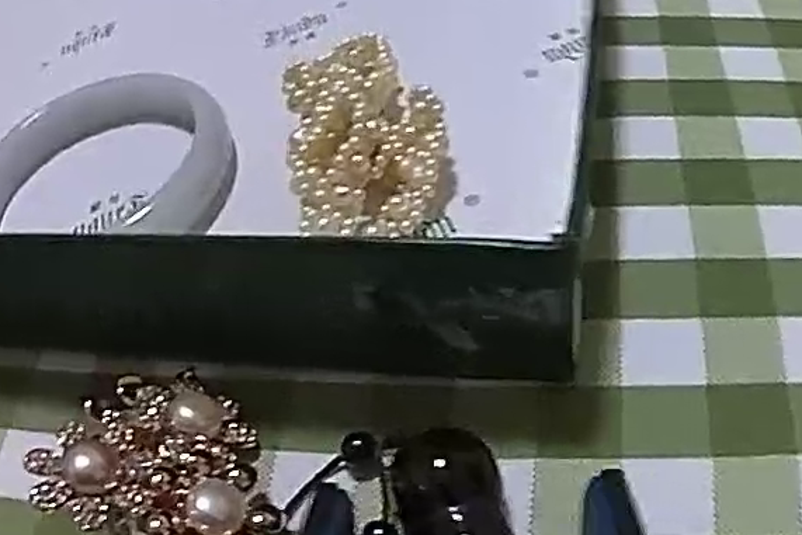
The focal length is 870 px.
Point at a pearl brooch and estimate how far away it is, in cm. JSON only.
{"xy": [368, 153], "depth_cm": 16.6}
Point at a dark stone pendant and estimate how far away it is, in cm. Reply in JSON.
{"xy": [447, 483], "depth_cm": 12.2}
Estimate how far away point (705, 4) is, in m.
0.218
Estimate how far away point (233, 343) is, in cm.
14.9
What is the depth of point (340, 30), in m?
0.223
